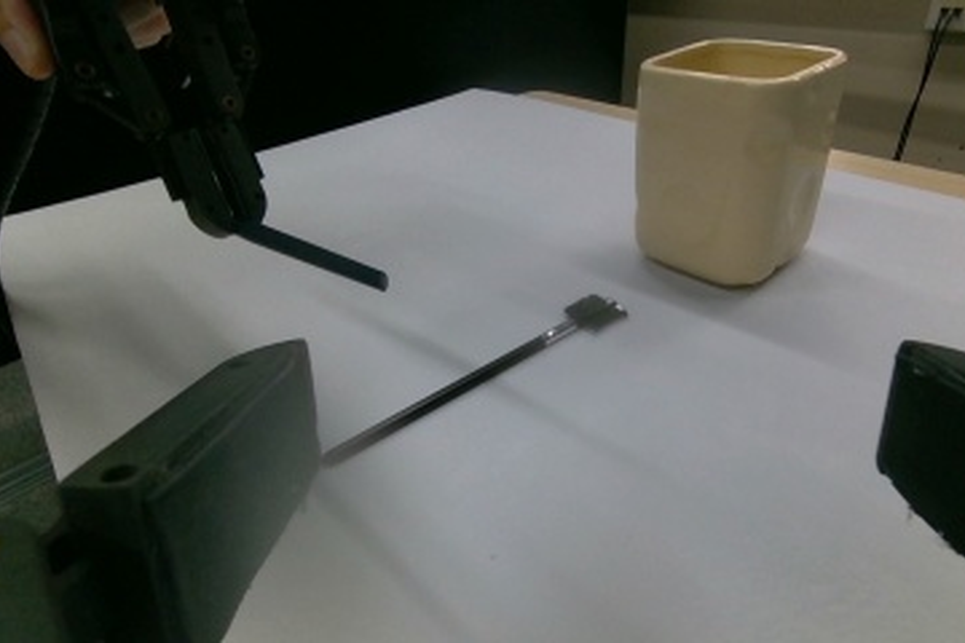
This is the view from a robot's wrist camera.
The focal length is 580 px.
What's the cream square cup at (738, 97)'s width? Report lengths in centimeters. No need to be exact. 10 cm or so.
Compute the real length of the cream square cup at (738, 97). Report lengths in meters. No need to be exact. I'd guess 0.13 m.
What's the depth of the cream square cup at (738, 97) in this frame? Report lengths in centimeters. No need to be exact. Estimated at 26 cm.
